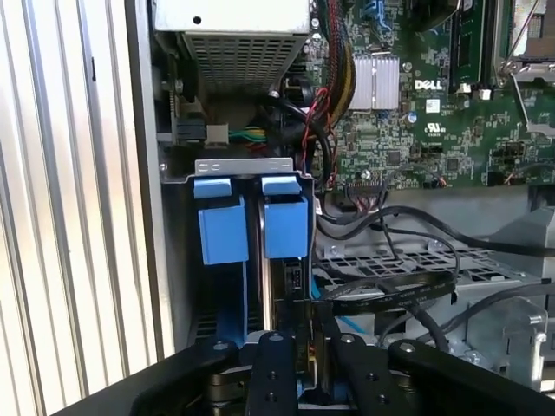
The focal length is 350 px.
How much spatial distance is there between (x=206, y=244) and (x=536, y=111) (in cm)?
34.0

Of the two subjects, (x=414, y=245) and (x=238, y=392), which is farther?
(x=414, y=245)

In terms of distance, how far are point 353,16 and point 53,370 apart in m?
0.405

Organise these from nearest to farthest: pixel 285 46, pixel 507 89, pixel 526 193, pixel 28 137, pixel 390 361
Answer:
pixel 390 361 → pixel 285 46 → pixel 28 137 → pixel 507 89 → pixel 526 193

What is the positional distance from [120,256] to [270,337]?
9.65 inches

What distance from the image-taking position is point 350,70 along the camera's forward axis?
224mm

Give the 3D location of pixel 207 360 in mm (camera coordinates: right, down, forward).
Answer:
(-18, 39, 90)

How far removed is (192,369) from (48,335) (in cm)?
29.2

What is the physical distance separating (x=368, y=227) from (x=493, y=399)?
0.830 ft

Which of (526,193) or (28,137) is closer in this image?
(28,137)

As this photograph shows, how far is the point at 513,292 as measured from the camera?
0.216 meters

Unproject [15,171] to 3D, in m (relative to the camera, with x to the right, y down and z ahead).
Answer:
(-0.216, -0.034, 0.280)

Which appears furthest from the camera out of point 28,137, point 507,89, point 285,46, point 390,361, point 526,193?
point 526,193

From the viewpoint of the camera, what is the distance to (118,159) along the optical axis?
294 millimetres

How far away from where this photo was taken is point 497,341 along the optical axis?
0.723 feet

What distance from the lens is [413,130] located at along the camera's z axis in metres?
0.305

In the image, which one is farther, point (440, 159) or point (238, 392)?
point (440, 159)

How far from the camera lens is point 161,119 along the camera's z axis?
15.1 cm

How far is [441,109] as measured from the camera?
30.6 cm

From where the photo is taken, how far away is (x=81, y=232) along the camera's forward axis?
29.6cm

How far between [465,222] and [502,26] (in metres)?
0.179

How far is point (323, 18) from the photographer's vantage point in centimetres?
21.5

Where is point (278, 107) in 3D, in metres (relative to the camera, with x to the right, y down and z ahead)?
(0.001, -0.067, 0.219)
